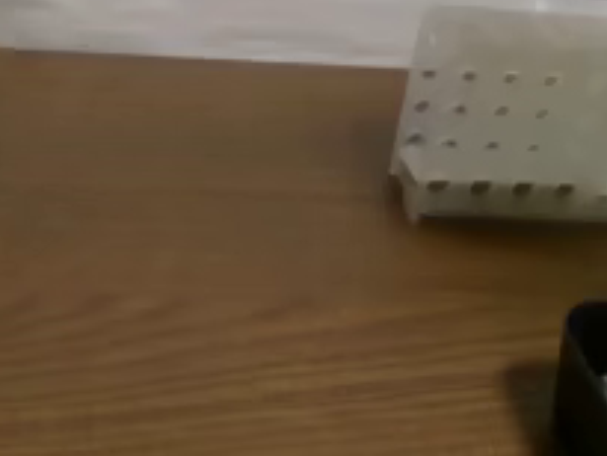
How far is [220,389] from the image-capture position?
0.370m

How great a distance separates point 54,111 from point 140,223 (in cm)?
12.4

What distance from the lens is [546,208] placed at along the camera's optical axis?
0.511 m

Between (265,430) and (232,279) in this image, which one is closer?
(265,430)

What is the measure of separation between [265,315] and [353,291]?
4.7 cm

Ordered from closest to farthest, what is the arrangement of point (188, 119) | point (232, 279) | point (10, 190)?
point (232, 279) → point (10, 190) → point (188, 119)

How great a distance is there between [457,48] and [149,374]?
215 millimetres

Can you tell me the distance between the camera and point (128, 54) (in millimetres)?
619

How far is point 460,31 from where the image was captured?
0.464 meters

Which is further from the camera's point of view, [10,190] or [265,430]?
[10,190]

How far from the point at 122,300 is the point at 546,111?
22.5 cm

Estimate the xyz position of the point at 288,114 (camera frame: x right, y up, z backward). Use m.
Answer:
(-0.010, 0.069, -0.577)

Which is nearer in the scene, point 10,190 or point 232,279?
point 232,279

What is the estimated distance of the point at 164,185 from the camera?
0.490 meters

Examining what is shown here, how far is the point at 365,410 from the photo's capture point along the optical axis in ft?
1.225

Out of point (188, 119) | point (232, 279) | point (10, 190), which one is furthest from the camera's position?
point (188, 119)

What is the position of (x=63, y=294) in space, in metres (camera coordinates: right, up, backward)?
(-0.103, -0.029, -0.404)

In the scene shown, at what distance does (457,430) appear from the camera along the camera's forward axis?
37.2cm

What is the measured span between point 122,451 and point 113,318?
0.242 ft

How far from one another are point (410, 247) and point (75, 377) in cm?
18.3

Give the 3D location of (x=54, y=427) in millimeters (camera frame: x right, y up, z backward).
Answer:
(-89, -72, -339)

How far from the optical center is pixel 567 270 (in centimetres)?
47.6

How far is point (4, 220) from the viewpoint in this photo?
0.442 m
